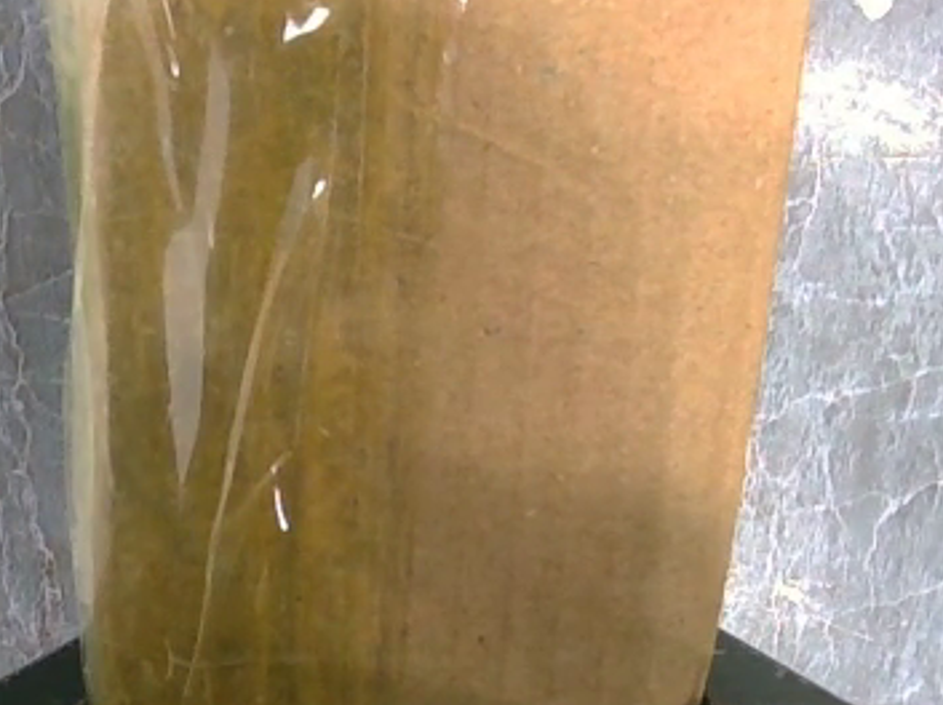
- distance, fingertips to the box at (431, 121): 3.4 inches
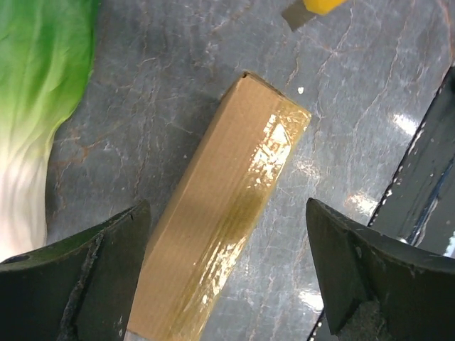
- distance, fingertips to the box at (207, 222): 1.3 inches
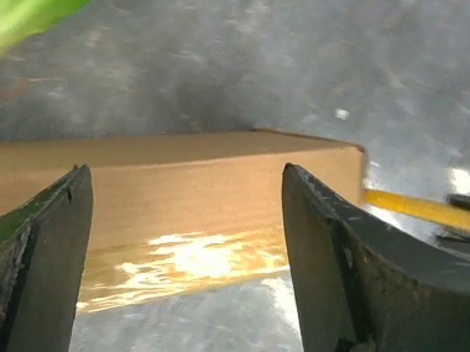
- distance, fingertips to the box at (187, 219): 1.8 inches
